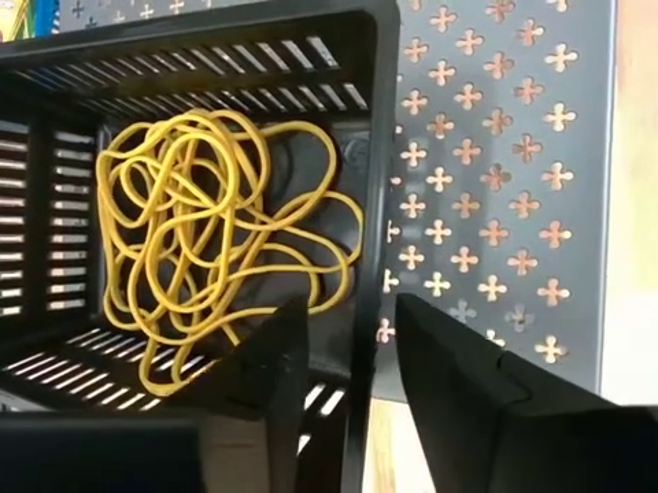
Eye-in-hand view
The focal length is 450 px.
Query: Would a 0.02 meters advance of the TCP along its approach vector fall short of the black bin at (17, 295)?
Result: Yes
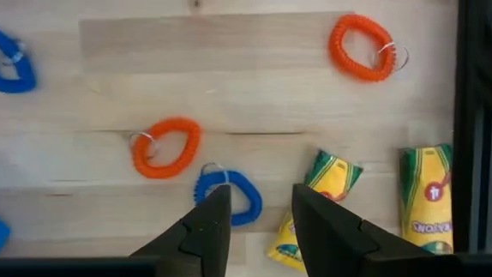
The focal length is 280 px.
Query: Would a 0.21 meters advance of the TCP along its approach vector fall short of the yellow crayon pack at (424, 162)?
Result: No
